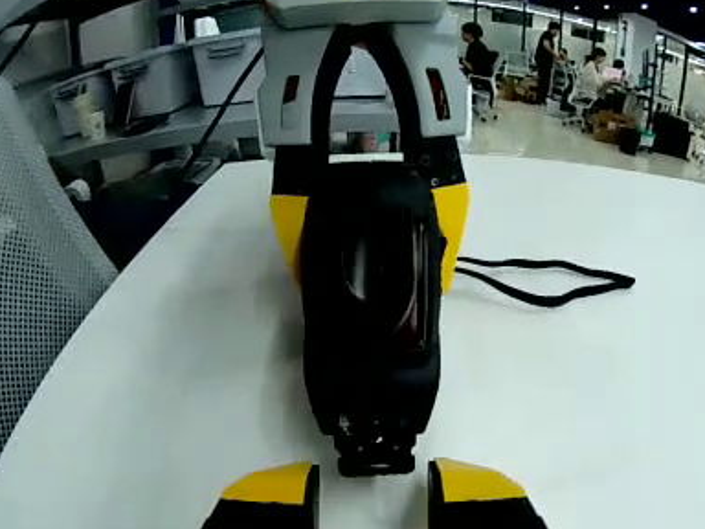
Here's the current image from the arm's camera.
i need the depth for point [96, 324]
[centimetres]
approx. 20.1cm
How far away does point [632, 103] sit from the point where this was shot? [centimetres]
approx. 347.4cm
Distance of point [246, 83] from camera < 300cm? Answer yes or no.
yes
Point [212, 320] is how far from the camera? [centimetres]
approx. 20.3cm
